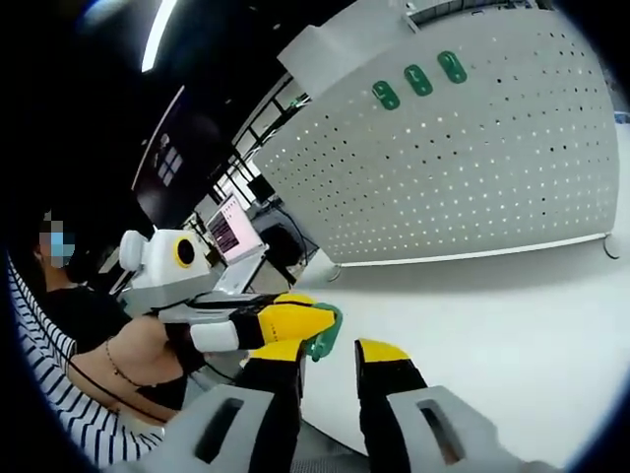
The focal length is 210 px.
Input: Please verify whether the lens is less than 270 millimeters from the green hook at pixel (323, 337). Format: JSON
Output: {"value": true}
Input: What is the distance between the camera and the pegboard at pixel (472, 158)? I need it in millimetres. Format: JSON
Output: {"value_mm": 218}
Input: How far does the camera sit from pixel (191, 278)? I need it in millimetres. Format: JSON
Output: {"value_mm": 151}
